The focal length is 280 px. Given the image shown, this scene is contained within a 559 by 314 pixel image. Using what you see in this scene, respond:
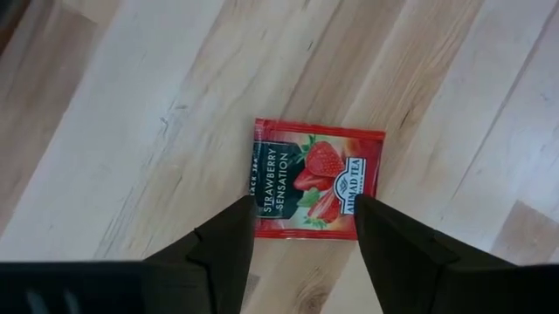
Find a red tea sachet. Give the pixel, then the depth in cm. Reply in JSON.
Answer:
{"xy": [316, 178], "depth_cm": 16.0}

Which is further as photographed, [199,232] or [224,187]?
[224,187]

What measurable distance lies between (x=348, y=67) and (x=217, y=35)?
0.074m

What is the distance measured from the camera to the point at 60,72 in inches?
5.53

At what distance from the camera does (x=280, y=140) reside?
0.513 ft

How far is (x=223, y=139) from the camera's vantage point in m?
0.155

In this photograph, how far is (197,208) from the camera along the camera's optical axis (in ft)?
0.513

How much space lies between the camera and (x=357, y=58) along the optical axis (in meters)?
0.162

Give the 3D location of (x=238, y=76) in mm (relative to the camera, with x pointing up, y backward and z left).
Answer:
(45, -153, 23)

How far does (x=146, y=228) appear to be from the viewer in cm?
15.3

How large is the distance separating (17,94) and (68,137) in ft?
0.100

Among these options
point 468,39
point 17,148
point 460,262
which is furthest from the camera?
point 468,39

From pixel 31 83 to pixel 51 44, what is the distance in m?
0.022

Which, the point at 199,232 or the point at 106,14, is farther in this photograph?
the point at 106,14

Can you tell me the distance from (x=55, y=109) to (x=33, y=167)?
3.2 cm

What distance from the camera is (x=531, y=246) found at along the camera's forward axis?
190 mm

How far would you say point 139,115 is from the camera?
14.8 cm

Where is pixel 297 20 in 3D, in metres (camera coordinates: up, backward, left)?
(0.077, -0.155, -0.009)
